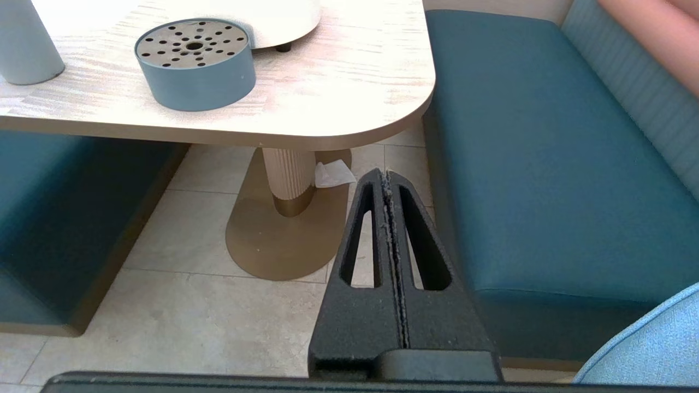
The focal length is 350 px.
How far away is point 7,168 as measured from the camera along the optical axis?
0.718 meters

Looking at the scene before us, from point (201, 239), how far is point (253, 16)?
86.3cm

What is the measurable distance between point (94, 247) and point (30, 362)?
0.329 m

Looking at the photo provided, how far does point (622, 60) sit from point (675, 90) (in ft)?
0.744

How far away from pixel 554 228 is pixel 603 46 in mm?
850

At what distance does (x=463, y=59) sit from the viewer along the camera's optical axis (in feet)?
3.478

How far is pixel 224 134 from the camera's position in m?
0.356

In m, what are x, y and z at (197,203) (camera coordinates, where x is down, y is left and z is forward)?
(0.022, 0.533, 1.225)

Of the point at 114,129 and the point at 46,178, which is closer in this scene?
the point at 114,129

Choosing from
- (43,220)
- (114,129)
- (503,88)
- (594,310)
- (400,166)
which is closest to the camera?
(114,129)

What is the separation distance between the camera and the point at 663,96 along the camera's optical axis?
87.8 cm

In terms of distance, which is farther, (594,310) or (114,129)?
(594,310)

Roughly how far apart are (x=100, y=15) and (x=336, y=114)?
0.437 meters

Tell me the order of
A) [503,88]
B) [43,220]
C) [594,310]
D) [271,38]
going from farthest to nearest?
[503,88] > [43,220] > [594,310] > [271,38]

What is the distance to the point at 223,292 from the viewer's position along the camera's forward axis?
1.010 meters

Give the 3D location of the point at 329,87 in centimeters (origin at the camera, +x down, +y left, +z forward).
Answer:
(-12.7, 2.3, 40.5)

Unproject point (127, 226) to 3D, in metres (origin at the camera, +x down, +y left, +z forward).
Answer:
(0.089, 0.662, 1.033)

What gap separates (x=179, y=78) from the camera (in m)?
0.346

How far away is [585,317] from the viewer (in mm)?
616

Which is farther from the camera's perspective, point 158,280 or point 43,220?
point 158,280

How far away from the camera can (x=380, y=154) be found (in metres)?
1.437

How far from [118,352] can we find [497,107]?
1172 millimetres

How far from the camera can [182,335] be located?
930 mm
